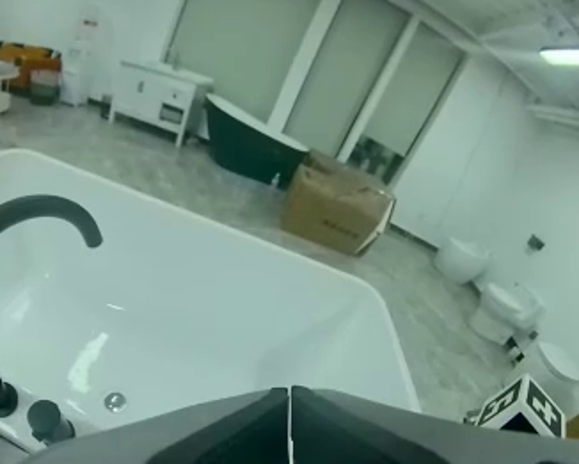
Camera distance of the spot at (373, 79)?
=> 3.1 m
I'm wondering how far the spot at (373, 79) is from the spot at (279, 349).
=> 3.4 m
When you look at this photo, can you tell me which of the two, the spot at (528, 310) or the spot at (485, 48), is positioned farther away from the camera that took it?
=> The spot at (485, 48)
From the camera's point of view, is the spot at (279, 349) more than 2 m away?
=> No
